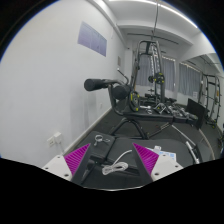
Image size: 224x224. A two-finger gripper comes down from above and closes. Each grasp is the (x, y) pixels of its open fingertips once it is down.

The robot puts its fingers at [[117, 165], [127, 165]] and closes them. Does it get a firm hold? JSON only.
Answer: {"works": false, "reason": "too_narrow"}

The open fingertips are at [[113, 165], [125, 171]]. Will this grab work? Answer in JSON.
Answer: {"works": false, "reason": "slips"}

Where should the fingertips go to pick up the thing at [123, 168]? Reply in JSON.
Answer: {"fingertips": [[117, 170], [126, 161]]}

